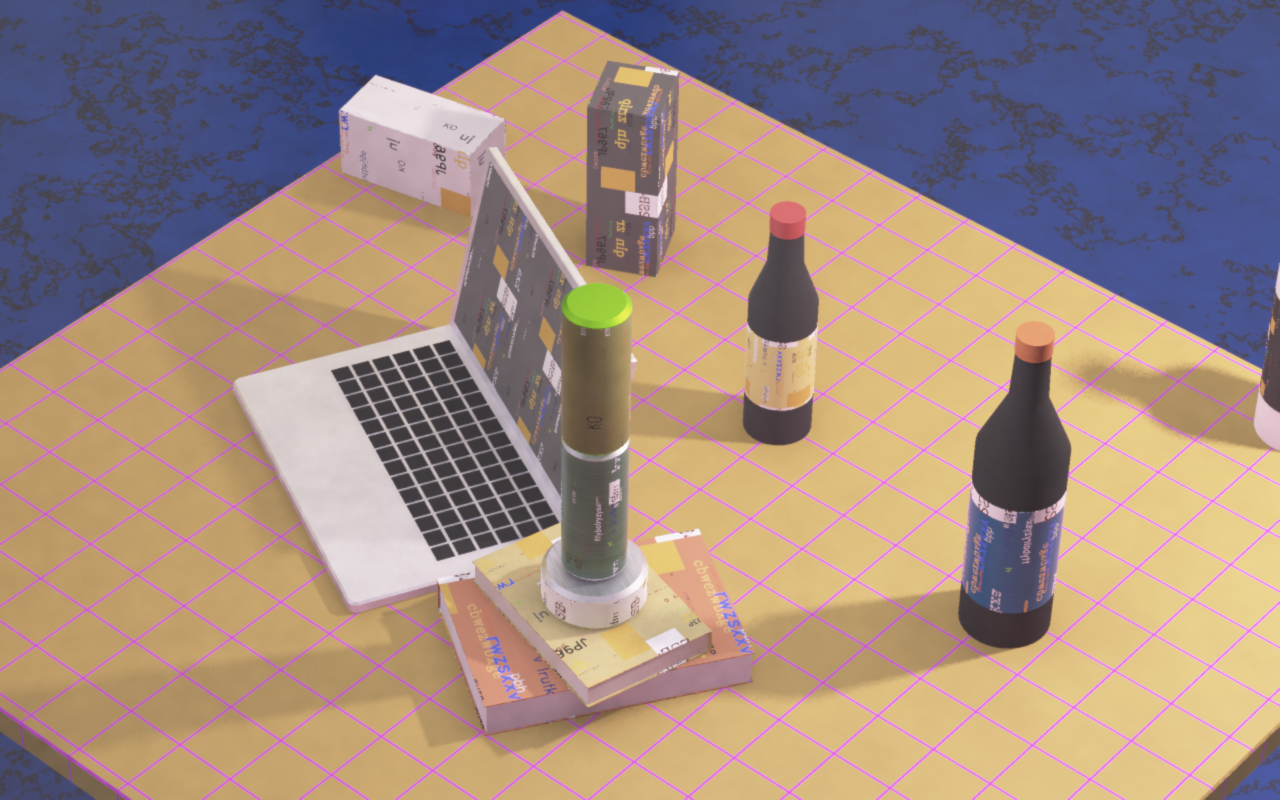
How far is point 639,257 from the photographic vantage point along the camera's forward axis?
3361 millimetres

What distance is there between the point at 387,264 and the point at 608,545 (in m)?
0.567

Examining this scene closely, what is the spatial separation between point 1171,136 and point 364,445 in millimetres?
1686

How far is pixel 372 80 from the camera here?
11.394ft

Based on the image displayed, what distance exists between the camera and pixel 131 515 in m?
3.118

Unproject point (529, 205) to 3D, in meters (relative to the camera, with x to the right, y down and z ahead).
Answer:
(-0.093, -0.164, 3.131)

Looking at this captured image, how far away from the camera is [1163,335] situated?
3321 millimetres

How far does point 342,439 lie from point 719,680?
42.6 cm

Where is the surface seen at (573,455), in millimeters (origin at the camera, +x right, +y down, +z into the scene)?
(-51, 43, 2852)

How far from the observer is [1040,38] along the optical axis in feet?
15.463

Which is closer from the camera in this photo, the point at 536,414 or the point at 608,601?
the point at 608,601

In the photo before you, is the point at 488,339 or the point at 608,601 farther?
the point at 488,339

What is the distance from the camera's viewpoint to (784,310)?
310.6 centimetres

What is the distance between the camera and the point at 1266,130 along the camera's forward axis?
179.96 inches

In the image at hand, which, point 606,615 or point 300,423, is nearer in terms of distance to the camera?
point 606,615

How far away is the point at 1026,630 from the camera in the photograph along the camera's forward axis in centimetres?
300.4

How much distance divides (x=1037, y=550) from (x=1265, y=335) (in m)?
1.396

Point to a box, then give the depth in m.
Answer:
[418,143], 3.411 m
